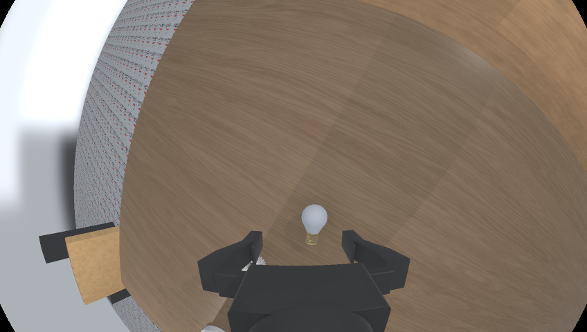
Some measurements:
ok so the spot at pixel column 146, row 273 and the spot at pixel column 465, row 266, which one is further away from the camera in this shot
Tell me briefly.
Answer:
That would be the spot at pixel column 146, row 273.
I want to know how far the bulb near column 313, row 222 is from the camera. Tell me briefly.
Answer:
The bulb near column 313, row 222 sits about 20.3 cm away.
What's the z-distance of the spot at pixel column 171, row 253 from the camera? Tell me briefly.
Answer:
Depth: 31.9 cm.
